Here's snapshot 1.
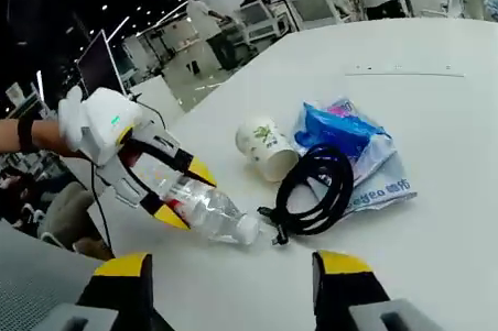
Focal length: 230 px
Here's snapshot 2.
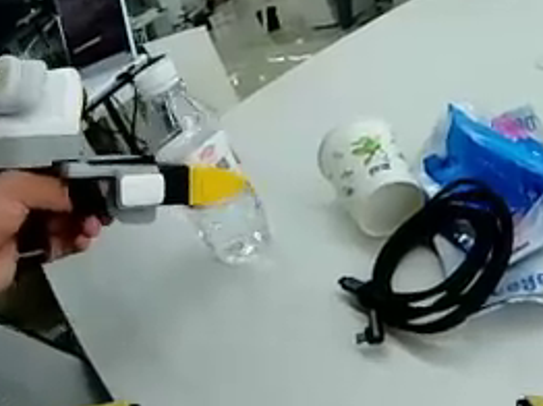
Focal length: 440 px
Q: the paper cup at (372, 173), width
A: It's about 59mm across.
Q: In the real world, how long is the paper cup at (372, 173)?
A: It's about 92mm long.
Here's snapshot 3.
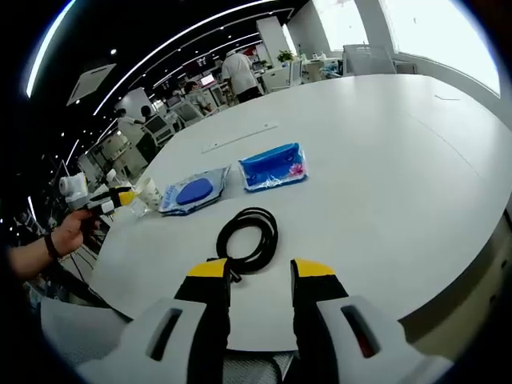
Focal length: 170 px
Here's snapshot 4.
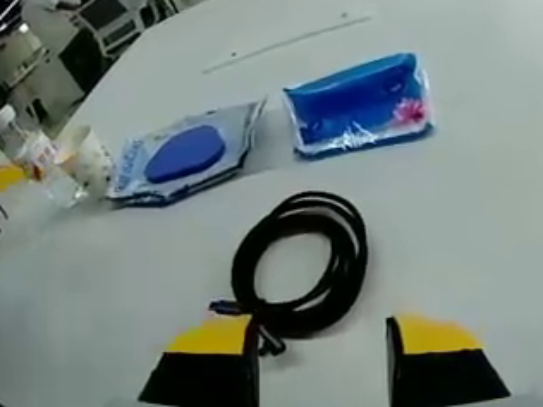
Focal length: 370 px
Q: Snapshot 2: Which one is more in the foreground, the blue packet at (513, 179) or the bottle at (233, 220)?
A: Pretty sure it's the blue packet.
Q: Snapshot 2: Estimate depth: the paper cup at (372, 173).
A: Its depth is about 310mm.
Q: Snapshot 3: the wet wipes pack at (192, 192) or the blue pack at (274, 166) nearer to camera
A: The nearer one is the blue pack.
